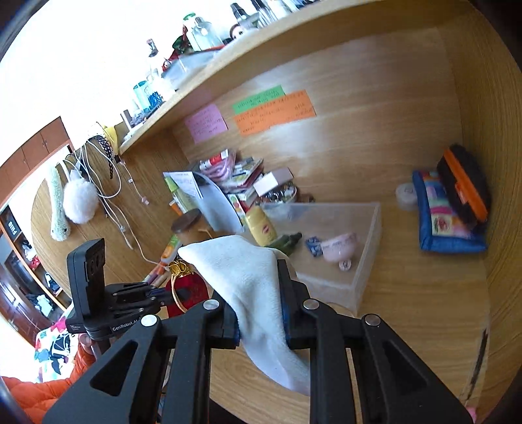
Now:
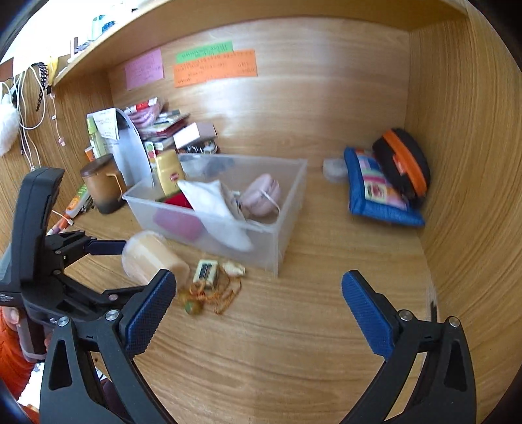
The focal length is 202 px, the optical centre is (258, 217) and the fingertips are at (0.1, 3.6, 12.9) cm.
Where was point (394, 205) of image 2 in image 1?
[459, 235]
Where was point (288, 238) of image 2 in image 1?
[367, 279]
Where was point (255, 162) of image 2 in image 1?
[333, 209]
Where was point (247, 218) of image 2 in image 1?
[331, 265]
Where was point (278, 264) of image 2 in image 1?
[357, 306]
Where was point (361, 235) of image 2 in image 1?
[432, 268]
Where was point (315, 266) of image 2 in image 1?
[391, 304]
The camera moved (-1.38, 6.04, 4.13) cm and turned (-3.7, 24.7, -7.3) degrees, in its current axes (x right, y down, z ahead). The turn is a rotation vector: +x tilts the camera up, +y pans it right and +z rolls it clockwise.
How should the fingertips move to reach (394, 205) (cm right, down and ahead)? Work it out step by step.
Match in image 1: (459, 235)
Lens distortion: too large to triangulate
Estimated depth ≈ 24.6 cm
Right of the camera ≈ 19.9 cm
Down from the camera ≈ -1.7 cm
Offset = (right, down, depth) − fingertips = (19.9, -1.7, 24.6) − (0.1, 3.6, 12.9) = (19.8, -5.3, 11.7) cm
Would the fingertips close on that exact spot? no
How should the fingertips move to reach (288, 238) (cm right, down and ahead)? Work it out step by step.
Match in image 1: (367, 279)
Lens distortion: too large to triangulate
Estimated depth ≈ 26.2 cm
Right of the camera = (x − centre x) × depth ÷ focal length = (288 − 258) × 26.2 ÷ 202 = 3.9 cm
Down from the camera = (y − centre y) × depth ÷ focal length = (238 − 217) × 26.2 ÷ 202 = 2.7 cm
Offset = (right, down, depth) − fingertips = (3.9, 2.7, 26.2) − (0.1, 3.6, 12.9) = (3.8, -0.9, 13.3) cm
Would the fingertips close on that exact spot? no
